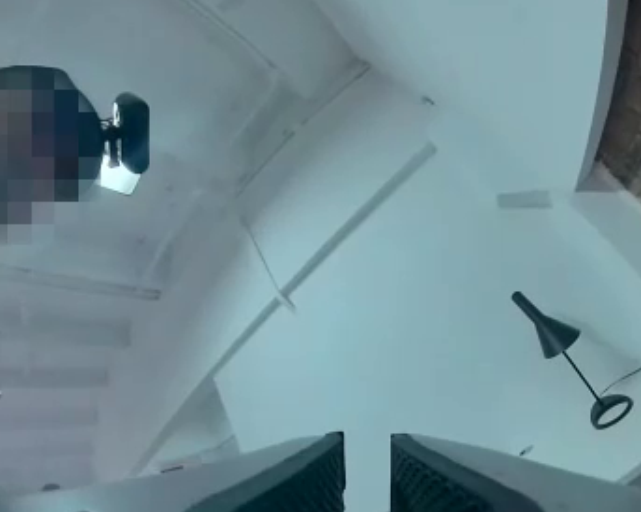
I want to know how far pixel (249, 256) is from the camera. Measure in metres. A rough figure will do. 1.91 m
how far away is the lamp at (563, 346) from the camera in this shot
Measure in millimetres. 568 mm
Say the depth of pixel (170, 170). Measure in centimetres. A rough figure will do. 201 cm
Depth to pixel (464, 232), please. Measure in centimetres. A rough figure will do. 111 cm
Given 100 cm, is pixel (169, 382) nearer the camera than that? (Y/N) N
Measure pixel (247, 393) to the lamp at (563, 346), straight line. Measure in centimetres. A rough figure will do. 176 cm
